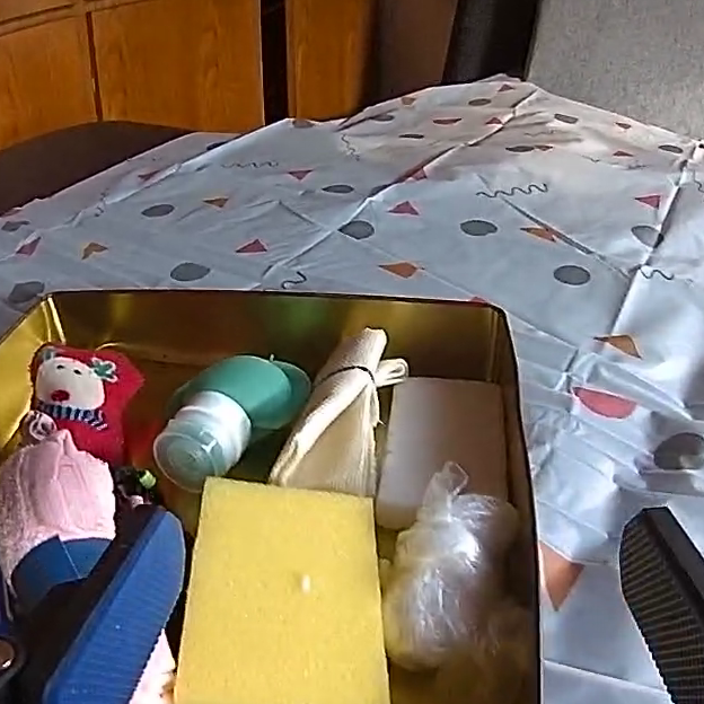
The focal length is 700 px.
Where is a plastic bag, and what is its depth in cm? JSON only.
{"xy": [451, 573], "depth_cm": 23.5}
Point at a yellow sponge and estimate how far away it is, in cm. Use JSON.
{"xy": [288, 606], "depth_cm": 22.1}
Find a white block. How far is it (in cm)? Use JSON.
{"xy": [447, 438], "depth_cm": 32.7}
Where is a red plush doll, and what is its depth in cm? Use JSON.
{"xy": [82, 390], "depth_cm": 31.9}
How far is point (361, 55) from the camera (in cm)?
147.2
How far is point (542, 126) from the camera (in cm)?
79.0
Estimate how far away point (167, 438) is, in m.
0.296
